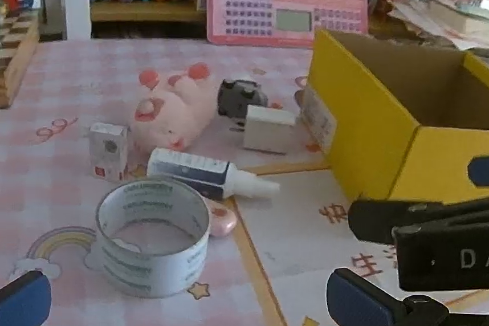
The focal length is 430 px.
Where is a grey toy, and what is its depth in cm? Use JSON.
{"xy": [237, 92], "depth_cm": 48.4}
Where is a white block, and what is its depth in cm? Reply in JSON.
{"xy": [269, 129], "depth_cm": 43.6}
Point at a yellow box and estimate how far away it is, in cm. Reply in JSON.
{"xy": [418, 139], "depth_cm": 29.0}
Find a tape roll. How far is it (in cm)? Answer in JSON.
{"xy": [158, 200], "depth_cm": 34.7}
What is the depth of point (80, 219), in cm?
35.5
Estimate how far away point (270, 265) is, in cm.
33.0
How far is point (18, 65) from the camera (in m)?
0.538
